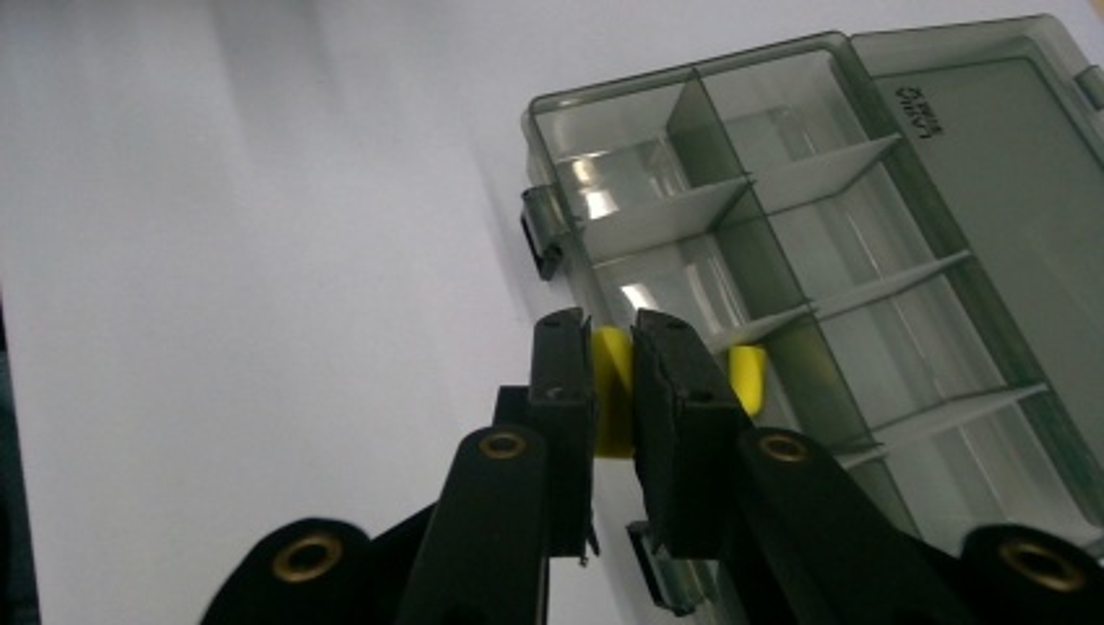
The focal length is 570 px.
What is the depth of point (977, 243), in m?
0.238
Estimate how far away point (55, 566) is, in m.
0.181
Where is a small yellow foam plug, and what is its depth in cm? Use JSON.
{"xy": [610, 345], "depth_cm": 9.2}
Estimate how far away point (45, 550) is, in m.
0.182
